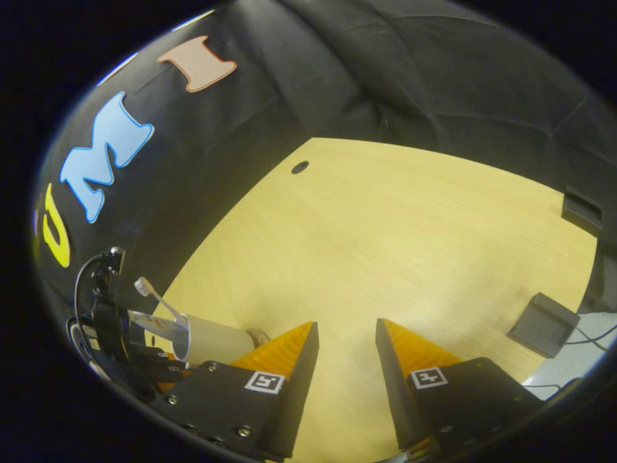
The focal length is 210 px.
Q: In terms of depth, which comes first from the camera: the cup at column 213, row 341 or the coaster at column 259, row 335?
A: the cup
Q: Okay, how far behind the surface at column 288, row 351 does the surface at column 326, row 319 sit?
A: 13.1 centimeters
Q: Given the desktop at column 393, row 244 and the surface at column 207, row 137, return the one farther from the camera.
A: the surface at column 207, row 137
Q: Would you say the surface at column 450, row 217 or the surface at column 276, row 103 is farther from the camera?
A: the surface at column 276, row 103
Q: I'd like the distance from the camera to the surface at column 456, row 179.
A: 24.8 centimeters
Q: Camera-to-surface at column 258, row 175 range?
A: 64.3 centimeters
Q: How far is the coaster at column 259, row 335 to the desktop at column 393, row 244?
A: 23.5 centimeters
